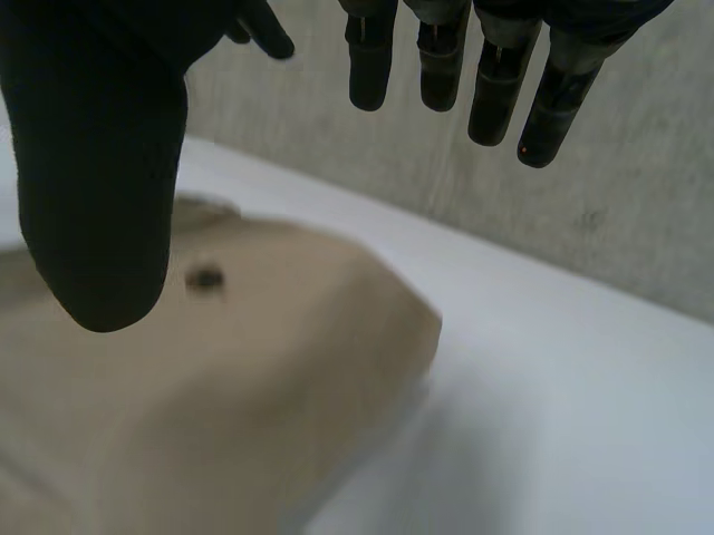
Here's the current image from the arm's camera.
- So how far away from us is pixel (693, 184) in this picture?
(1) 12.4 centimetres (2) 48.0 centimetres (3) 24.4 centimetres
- 2
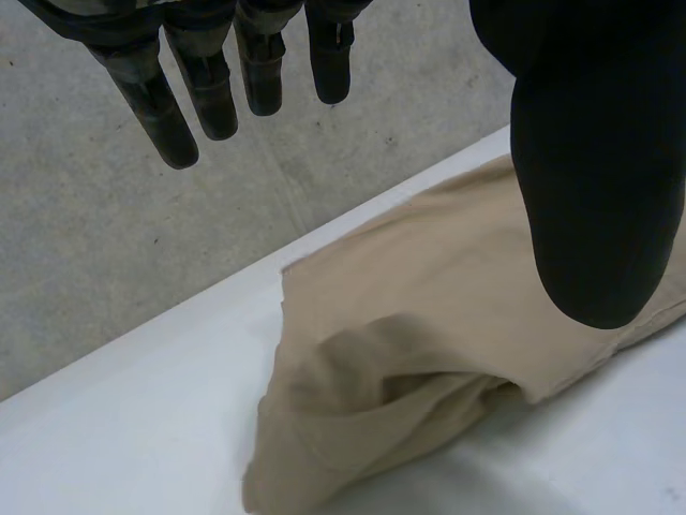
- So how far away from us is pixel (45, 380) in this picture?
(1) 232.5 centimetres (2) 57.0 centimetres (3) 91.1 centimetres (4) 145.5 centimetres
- 2
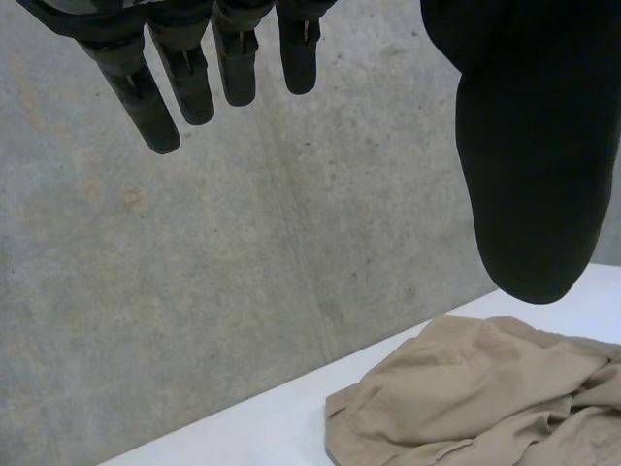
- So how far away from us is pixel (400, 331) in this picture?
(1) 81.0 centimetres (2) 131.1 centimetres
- 1
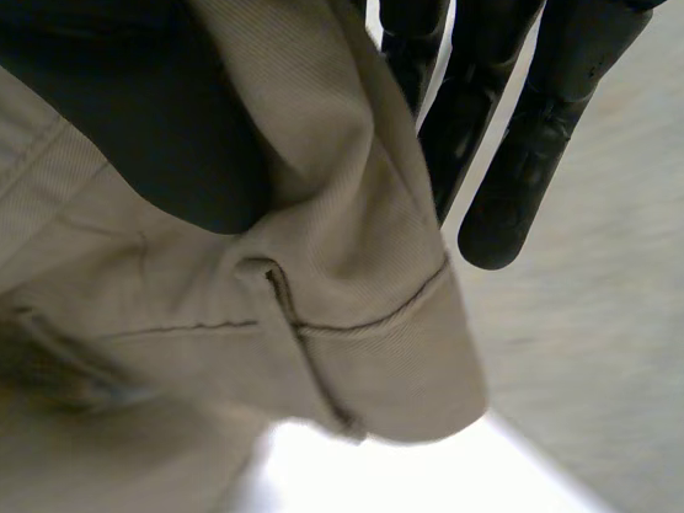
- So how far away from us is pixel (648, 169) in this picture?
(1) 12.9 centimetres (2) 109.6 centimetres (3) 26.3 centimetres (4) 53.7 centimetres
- 4
